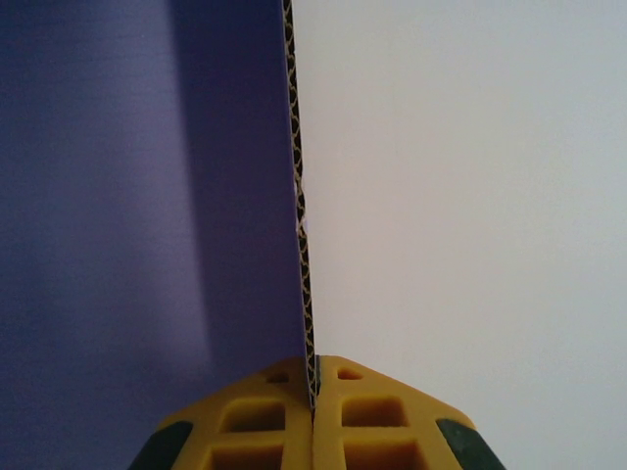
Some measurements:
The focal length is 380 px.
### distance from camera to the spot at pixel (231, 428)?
approximately 6.9 cm

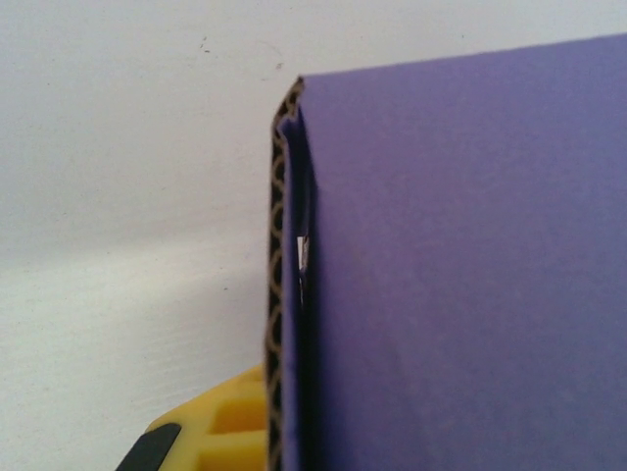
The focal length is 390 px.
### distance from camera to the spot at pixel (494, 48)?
approximately 23.2 cm

